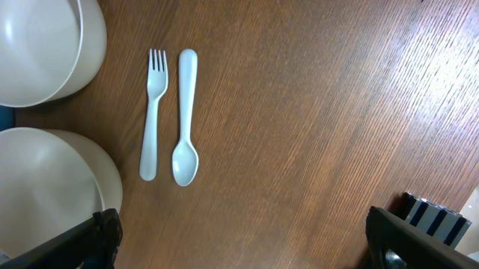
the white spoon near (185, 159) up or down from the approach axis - down
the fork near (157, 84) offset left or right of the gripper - 9.6 centimeters left
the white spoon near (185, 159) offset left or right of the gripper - 6.5 centimeters left
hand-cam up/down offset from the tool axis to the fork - 0.4 centimeters up
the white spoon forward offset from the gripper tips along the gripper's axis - 18.4 centimeters
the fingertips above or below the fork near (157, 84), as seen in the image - below
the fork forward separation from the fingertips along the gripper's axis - 21.3 centimeters
